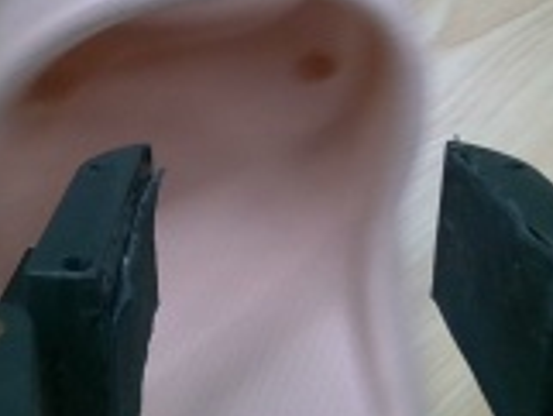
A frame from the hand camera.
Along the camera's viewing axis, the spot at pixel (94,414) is 7.5 cm out.
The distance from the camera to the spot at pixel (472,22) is 22.1 cm.
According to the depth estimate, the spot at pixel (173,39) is 19.8 cm from the camera.
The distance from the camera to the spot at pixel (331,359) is 17.3 cm.
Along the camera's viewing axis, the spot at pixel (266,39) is 20.2 cm out.
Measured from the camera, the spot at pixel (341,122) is 19.7 cm away.
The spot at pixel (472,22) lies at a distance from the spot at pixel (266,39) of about 6.4 cm.
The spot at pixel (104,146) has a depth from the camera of 19.1 cm.
